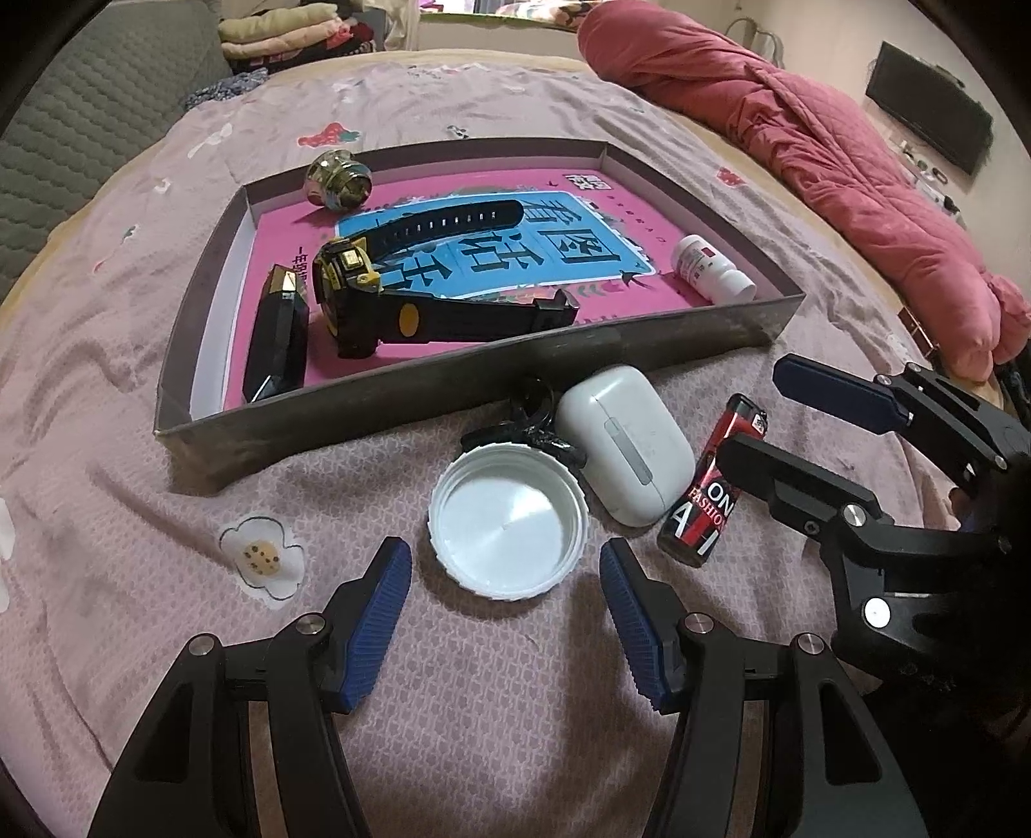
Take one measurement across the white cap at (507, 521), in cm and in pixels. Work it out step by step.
Real span ≈ 5.1 cm
Edges: (428, 515), (588, 529)
Apparent span = √((588 - 428)² + (529 - 515)²) = 161 px
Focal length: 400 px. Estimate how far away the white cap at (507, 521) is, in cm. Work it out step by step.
Distance = focal length · real span / apparent span = 400 · 5.1 / 161 = 12.7 cm
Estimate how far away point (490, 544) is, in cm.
12.4
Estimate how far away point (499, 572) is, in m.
0.119
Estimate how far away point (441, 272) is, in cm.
18.3
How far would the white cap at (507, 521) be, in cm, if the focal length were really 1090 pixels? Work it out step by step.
Distance = focal length · real span / apparent span = 1090 · 5.1 / 161 = 34.5 cm
